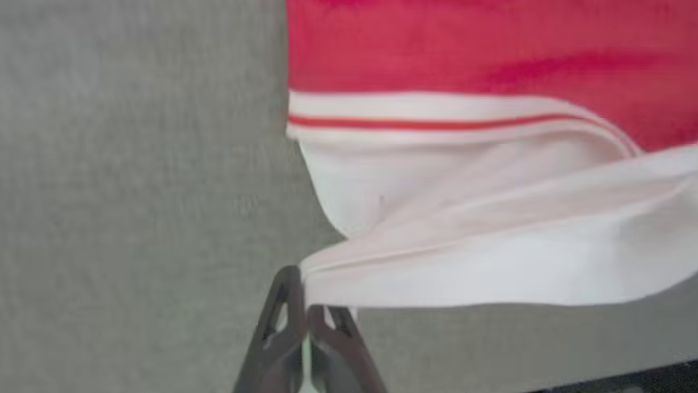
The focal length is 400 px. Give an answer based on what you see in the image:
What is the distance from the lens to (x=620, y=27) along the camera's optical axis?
156 mm

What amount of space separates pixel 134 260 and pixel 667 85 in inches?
8.69

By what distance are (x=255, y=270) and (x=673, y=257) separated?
17.8 cm

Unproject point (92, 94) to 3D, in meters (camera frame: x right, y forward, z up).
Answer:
(-0.094, 0.138, 0.038)

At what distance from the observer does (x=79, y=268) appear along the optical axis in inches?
5.87

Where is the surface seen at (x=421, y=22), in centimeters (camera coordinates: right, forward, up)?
(2.6, 14.7, 6.2)

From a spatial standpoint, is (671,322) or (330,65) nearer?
(330,65)

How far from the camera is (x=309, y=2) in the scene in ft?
0.468

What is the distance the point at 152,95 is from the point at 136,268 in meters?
0.069

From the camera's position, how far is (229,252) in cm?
15.6

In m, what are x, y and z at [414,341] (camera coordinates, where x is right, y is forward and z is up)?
(0.029, 0.177, -0.065)

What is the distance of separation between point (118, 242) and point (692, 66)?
0.771ft

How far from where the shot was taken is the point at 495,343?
0.597ft

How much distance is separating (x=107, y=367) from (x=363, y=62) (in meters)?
0.167

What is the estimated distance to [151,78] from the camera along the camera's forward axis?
13.9cm

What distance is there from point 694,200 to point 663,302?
0.158ft

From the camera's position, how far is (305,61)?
0.145m

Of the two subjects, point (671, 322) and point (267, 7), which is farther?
point (671, 322)

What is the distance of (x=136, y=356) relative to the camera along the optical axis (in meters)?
0.161

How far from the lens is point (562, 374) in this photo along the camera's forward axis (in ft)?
0.626
